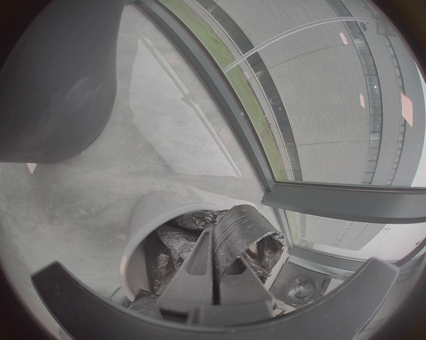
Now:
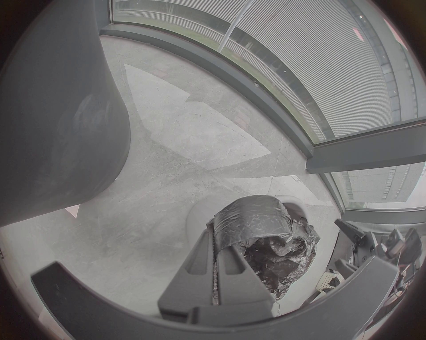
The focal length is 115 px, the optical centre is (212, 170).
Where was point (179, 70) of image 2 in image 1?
[180, 73]
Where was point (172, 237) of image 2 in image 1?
[117, 225]
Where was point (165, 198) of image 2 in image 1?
[120, 187]
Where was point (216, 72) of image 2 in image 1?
[212, 88]
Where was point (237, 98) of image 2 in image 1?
[219, 118]
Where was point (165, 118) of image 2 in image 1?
[147, 112]
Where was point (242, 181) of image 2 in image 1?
[197, 193]
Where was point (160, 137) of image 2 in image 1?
[136, 128]
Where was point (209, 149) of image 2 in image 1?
[176, 155]
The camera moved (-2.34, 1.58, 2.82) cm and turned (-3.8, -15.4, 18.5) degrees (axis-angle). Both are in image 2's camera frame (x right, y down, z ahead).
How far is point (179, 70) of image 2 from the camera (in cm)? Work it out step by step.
In image 1: (180, 73)
Lens distortion: too large to triangulate
Estimated depth ≈ 31.3 cm
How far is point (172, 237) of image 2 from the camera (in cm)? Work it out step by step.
In image 1: (117, 225)
Lens distortion: too large to triangulate
Estimated depth ≈ 29.0 cm
